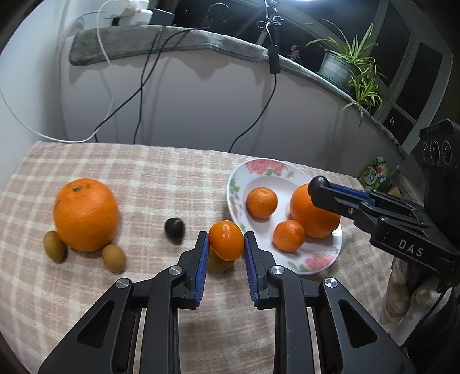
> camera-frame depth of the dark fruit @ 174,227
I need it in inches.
6.5 in
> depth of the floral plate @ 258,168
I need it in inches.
10.1 in
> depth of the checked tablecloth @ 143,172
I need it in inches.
8.7 in
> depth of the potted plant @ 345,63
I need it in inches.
13.5 in
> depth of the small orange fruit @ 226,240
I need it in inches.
4.4 in
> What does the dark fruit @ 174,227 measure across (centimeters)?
2.0 cm
